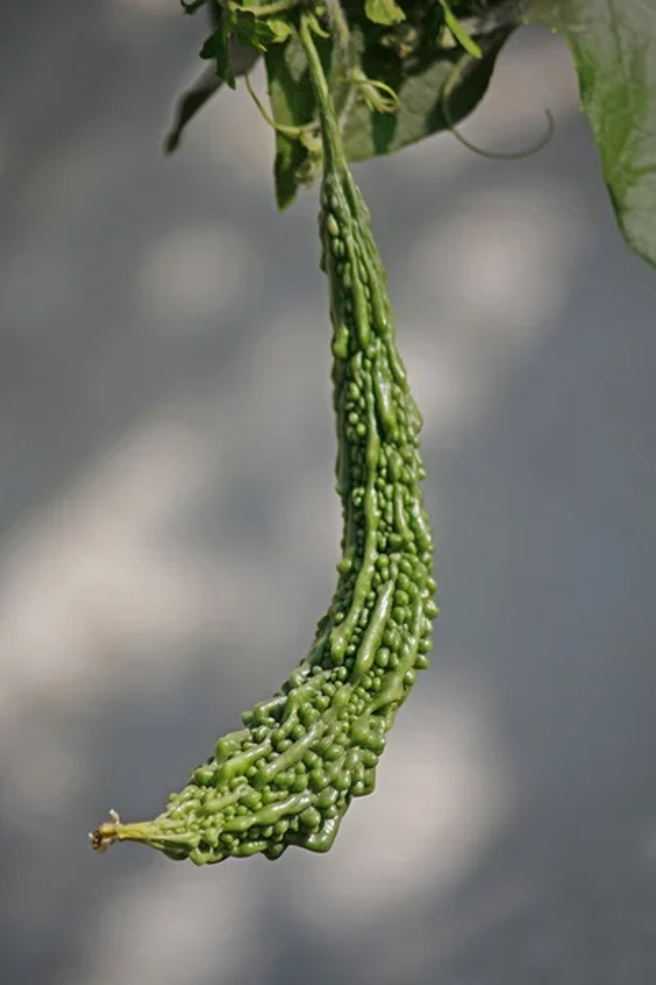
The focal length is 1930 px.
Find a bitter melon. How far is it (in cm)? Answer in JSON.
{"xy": [368, 598], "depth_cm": 41.5}
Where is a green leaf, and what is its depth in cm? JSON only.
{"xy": [289, 114], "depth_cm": 45.9}
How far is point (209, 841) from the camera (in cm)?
38.4
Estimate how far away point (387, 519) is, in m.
0.416
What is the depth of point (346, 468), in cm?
42.3
